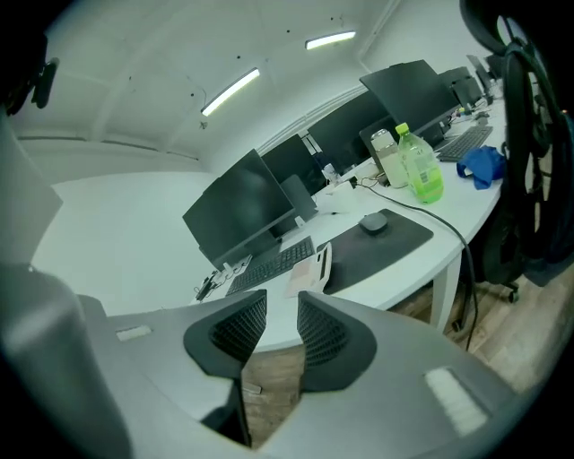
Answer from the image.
(1) Which is further into the scene, pixel 232,289 or pixel 413,229?
Solution: pixel 232,289
(2) Pixel 243,108 or the calculator at 307,270: which one is nearer the camera?
Solution: calculator at 307,270
(3) Let me check the distance from the calculator at 307,270 to pixel 194,177. Report lengths in meters. Digits only.
Solution: 3.44
(4) depth from camera for pixel 194,177
Report lengths in meters. Digits only.
Solution: 2.68
(5) Quick one: pixel 227,109 or pixel 222,168, which is farther out from the camera?
Solution: pixel 222,168
